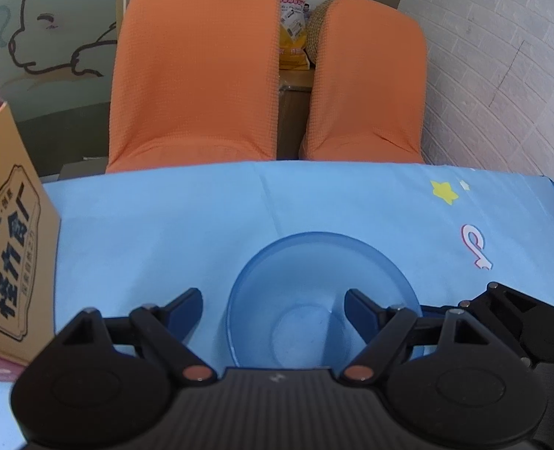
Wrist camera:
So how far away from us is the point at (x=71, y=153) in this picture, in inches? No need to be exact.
41 inches
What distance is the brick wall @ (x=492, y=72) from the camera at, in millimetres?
513 millimetres
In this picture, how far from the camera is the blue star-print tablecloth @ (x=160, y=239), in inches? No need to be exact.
7 inches
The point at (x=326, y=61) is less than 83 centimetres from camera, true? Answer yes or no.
yes
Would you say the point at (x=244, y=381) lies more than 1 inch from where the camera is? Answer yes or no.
yes
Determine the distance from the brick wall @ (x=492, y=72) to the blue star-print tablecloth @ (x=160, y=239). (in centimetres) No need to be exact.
89 centimetres
